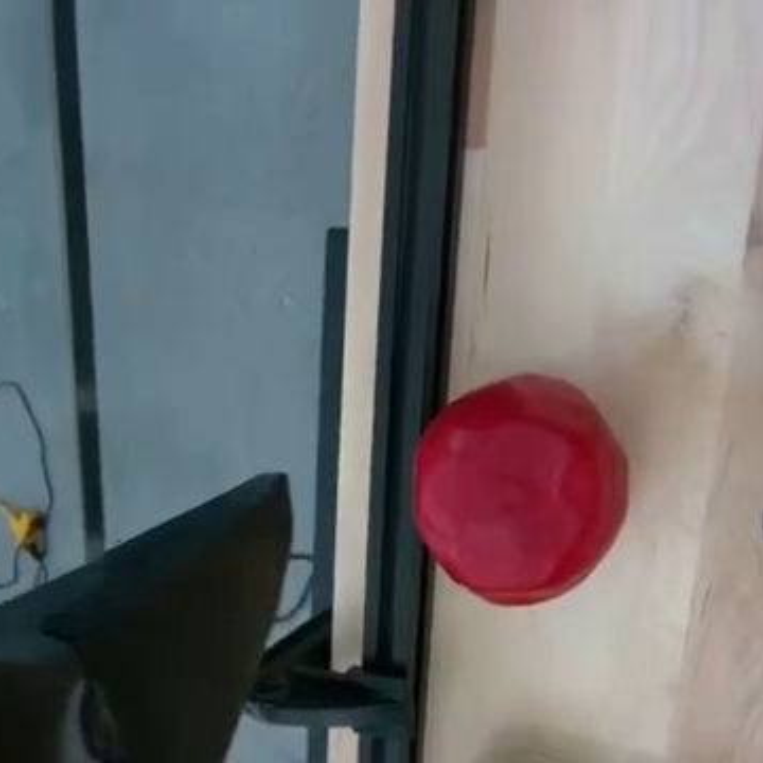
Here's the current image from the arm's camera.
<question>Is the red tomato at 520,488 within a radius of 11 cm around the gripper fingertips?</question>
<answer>Yes.</answer>
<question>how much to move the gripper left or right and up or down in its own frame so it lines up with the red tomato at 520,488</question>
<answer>0.4 cm right; 3.3 cm down.</answer>
